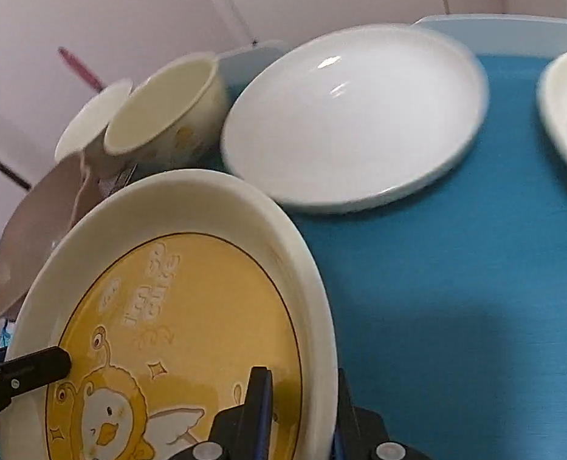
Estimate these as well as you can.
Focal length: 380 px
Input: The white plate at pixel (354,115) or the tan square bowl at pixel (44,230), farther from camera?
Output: the tan square bowl
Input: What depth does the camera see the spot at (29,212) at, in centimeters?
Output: 33.7 centimeters
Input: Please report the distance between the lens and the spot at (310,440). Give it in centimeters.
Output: 8.9 centimeters
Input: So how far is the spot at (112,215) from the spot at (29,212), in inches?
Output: 9.4 inches
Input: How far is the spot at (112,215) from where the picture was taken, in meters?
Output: 0.186 meters
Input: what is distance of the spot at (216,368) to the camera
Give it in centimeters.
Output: 14.2 centimeters
